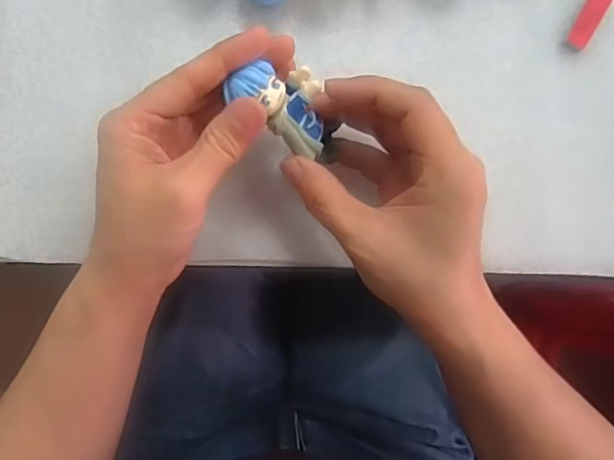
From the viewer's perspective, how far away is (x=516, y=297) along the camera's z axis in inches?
39.09

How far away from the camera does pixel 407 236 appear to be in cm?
24.9

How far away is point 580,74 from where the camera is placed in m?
0.326

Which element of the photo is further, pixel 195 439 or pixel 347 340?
pixel 347 340

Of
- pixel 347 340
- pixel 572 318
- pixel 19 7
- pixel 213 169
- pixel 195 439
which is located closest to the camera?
pixel 213 169

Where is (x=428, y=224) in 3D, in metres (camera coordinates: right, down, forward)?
(0.051, -0.002, 0.246)

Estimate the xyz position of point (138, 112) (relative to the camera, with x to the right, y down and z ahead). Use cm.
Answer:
(-7.3, -5.1, 23.1)

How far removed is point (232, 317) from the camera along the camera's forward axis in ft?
1.524

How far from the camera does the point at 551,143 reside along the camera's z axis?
1.059ft

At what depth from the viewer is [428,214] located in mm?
246

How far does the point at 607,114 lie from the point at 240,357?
1.014 ft

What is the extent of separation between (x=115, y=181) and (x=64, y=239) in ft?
0.222

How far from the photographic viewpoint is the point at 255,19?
1.003 feet

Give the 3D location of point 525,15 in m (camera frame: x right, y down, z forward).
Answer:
(0.119, -0.118, 0.326)

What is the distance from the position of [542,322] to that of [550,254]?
2.320 feet

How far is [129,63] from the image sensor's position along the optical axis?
0.959 feet

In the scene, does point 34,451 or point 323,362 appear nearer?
point 34,451

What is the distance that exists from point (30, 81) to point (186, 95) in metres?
0.107

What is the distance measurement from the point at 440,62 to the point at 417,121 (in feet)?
0.302

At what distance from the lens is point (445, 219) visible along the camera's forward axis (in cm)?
24.5

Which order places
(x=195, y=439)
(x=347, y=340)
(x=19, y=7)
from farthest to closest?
1. (x=347, y=340)
2. (x=195, y=439)
3. (x=19, y=7)

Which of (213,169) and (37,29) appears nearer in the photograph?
(213,169)

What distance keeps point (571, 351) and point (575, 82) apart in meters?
0.700
